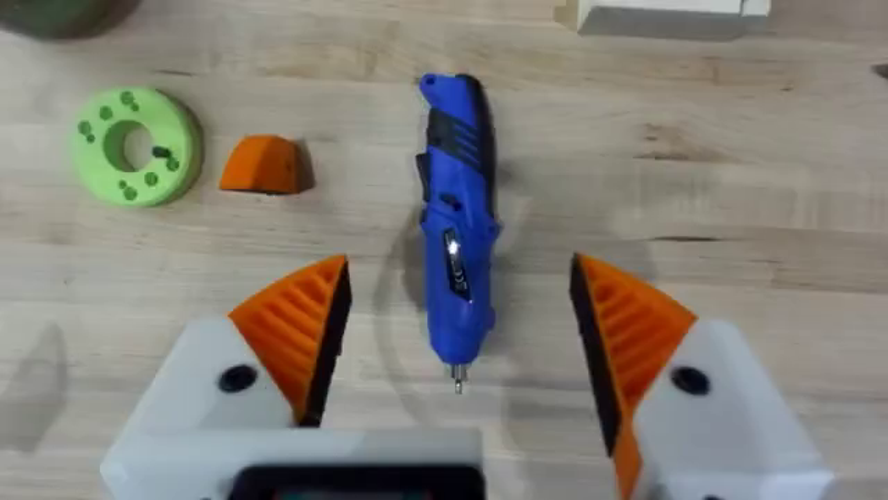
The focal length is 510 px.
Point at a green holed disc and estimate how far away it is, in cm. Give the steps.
Position in the image: (125, 109)
Opposite edges: (72, 147), (200, 147)
Apparent size = 200 - 72 = 128 px
Real size: about 9.0 cm
Depth = focal length * real size / apparent size = 510 * 9.0 / 128 = 35.9 cm
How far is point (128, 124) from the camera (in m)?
0.374
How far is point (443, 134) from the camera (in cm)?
34.8
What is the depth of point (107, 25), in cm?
38.4
